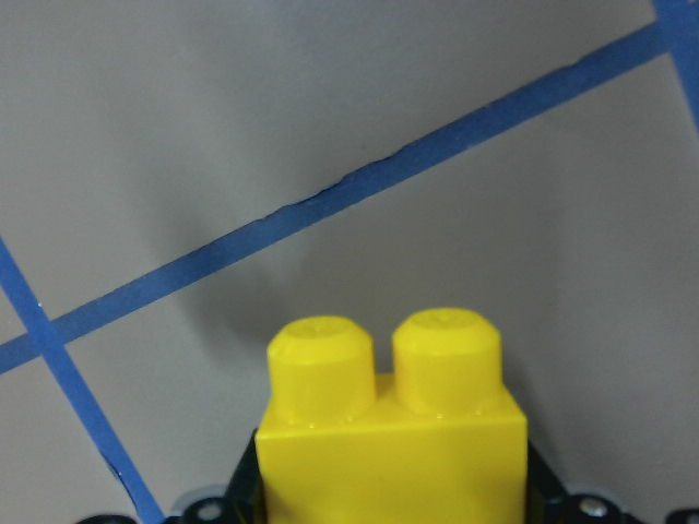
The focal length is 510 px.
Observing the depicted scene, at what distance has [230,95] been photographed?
0.546 feet

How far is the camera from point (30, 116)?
172mm

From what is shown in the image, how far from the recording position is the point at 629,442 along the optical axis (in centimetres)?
18.3

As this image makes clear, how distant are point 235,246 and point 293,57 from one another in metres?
0.065

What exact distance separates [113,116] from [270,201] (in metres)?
0.060

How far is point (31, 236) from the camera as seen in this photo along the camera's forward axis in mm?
180

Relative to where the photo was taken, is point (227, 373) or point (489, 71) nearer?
point (489, 71)

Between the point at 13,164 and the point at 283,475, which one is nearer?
the point at 283,475

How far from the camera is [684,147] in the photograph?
16.2 centimetres

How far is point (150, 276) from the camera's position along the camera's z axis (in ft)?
0.591

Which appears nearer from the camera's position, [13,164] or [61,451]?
[13,164]

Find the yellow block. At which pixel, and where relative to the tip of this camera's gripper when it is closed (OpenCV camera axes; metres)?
[390, 448], offset (-0.004, -0.014, -0.042)

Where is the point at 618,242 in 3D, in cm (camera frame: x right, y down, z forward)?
(8.9, -0.7, 16.9)

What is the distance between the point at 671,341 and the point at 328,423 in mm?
128

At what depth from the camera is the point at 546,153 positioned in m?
0.164

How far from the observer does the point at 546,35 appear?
157 mm

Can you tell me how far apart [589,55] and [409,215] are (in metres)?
0.074

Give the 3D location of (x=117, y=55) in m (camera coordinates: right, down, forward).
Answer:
(-0.077, -0.069, 0.166)
